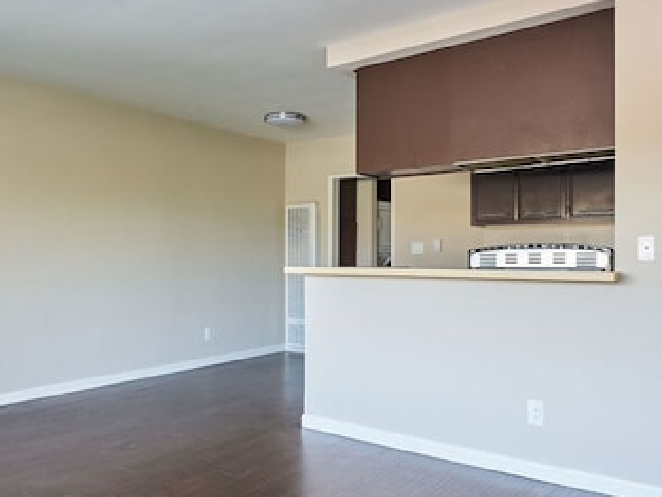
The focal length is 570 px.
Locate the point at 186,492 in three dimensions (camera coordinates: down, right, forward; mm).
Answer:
(1190, -705, 2662)

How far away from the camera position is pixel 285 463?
3.06 meters

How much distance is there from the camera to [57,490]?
2654 millimetres

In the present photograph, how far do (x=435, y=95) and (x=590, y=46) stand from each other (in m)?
0.85

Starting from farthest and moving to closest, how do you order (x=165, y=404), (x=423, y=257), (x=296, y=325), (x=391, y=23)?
(x=296, y=325) → (x=423, y=257) → (x=165, y=404) → (x=391, y=23)

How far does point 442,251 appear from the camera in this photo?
506 cm

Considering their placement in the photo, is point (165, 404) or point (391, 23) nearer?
point (391, 23)

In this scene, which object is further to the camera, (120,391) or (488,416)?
(120,391)

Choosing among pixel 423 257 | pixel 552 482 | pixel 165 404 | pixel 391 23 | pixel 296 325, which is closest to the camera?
pixel 552 482

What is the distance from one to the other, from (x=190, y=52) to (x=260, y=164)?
2.87 meters

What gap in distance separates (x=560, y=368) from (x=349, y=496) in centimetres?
124

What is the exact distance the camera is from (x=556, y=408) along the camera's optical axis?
2.90 m

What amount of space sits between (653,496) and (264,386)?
308 cm

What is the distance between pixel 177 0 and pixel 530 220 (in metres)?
3.01

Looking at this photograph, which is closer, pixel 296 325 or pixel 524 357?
pixel 524 357

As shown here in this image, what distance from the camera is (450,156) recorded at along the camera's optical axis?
3434mm

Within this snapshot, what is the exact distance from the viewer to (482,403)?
312 cm

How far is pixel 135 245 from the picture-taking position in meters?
5.21

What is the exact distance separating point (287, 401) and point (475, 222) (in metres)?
2.13

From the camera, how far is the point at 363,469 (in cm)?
301

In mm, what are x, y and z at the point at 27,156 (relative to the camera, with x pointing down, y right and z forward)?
(-723, -2414, 4408)

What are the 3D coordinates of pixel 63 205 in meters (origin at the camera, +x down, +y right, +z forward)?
(-0.35, -2.24, 4.64)

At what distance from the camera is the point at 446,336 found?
3.25 metres
